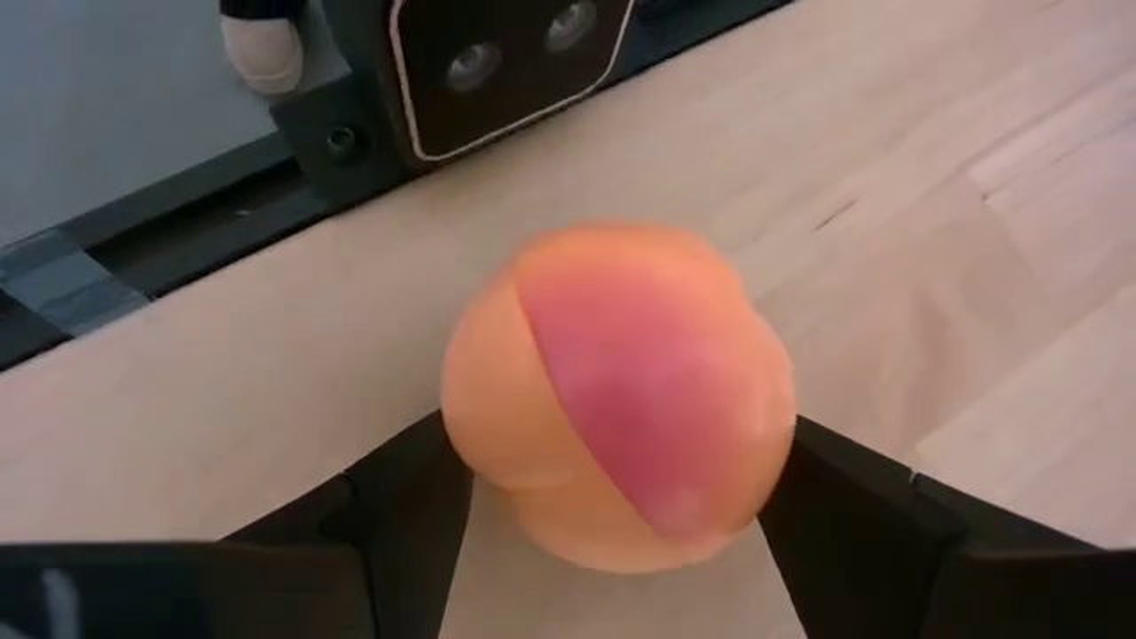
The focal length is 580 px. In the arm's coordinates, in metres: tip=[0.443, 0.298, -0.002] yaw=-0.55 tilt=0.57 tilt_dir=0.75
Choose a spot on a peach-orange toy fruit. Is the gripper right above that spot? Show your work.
Peach-orange toy fruit: pixel (620, 400)
Spot straight below the gripper: (618, 422)
Gap right in the picture ≈ -0.009 m
Gap up in the picture ≈ 0.001 m
Picture right, in the arm's axes = (cos(yaw), sin(yaw)) = (cos(-0.55), sin(-0.55)) = (0.853, -0.523)
Picture up, in the arm's axes = (-sin(yaw), cos(yaw)) = (0.523, 0.853)
Move = gap right × picture right + gap up × picture up = -0.009 × (0.853, -0.523) + 0.001 × (0.523, 0.853) = (-0.007, 0.006) m
Target = tip + move = (0.443, 0.298) + (-0.007, 0.006) = (0.436, 0.304) m
Length of the move = √((-0.007)² + 0.006²) = 0.009 m
Lined up (within 0.02 m)? 0.009 < 0.02, so yes
